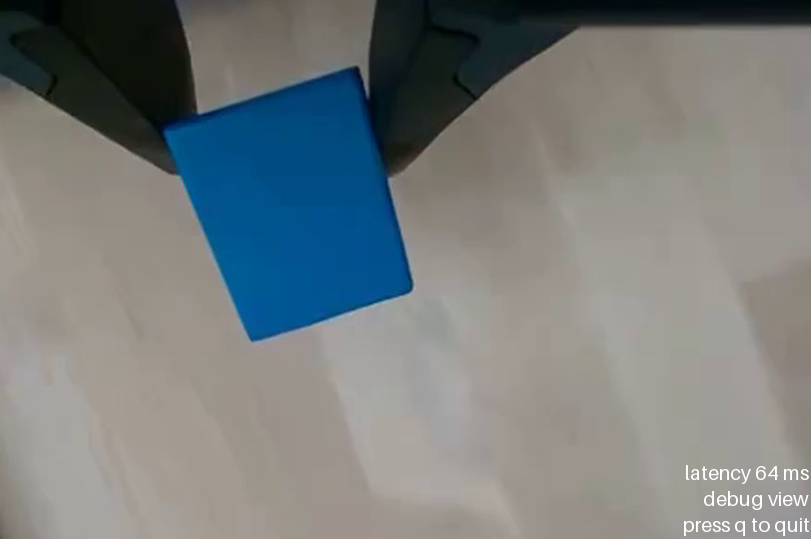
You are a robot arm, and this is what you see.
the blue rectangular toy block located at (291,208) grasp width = 0.029 meters.
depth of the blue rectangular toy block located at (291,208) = 0.090 meters.
